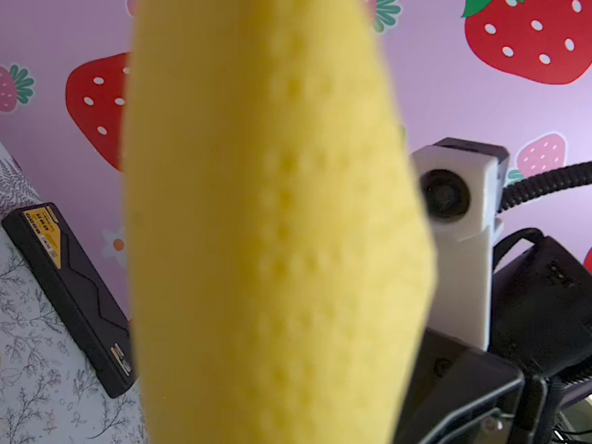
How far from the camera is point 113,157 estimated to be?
2.193ft

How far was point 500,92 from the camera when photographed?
0.649m

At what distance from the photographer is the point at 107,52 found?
2.083 ft

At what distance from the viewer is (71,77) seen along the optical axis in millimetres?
642

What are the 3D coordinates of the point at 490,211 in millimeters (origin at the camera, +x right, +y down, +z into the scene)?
(76, -4, 196)

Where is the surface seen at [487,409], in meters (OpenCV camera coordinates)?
(0.067, 0.063, 0.178)

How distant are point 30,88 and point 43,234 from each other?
0.802ft

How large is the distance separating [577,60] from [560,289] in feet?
1.641

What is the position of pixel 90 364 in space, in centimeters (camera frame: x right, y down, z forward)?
(-25.1, 16.1, 53.9)

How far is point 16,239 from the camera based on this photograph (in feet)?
1.707

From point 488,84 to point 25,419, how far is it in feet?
2.165

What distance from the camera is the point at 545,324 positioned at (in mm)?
257

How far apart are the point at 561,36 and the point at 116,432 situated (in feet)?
2.357

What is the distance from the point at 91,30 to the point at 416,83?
467 millimetres

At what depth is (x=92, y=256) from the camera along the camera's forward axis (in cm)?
70.1

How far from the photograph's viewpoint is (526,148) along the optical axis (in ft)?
2.186

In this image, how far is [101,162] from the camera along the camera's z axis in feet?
2.197

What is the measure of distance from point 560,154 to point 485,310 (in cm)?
55.4
